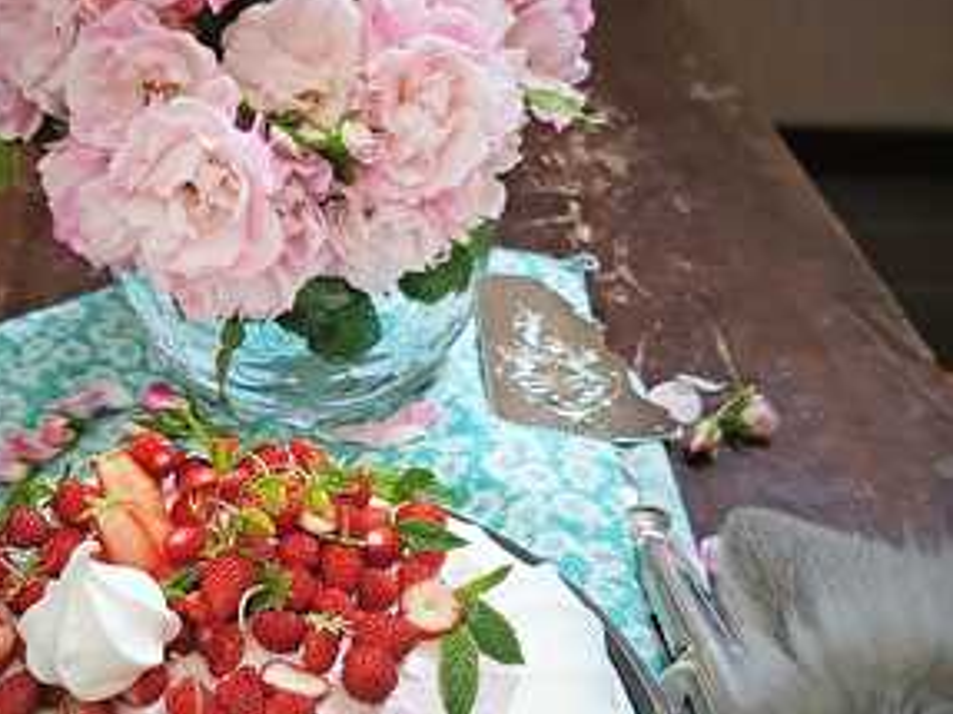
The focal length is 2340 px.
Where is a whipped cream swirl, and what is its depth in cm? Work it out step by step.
Location: (97, 625)
Edge pixels: (28, 665), (161, 589)
Size in pixels = sqrt((161 - 28)**2 + (665 - 589)**2) = 153 px
True size ~ 4.1 cm
Distance from the camera = focal length * true size / size in pixels = 2340 * 4.1 / 153 = 62.7 cm
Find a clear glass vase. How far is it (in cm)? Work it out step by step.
Location: (297, 366)
Edge pixels: (154, 360), (443, 360)
Size in pixels = 443 - 154 = 289 px
True size ~ 10.5 cm
Distance from the camera = focal length * true size / size in pixels = 2340 * 10.5 / 289 = 85.0 cm
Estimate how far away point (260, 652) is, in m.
0.657
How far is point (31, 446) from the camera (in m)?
0.888
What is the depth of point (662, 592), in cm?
77.8
